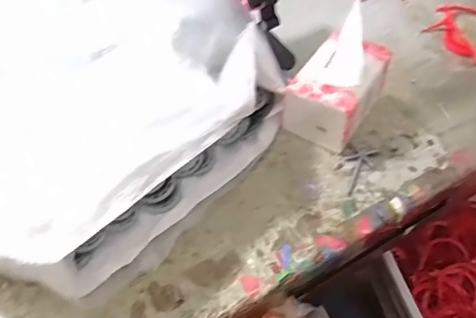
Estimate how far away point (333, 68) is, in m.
0.542
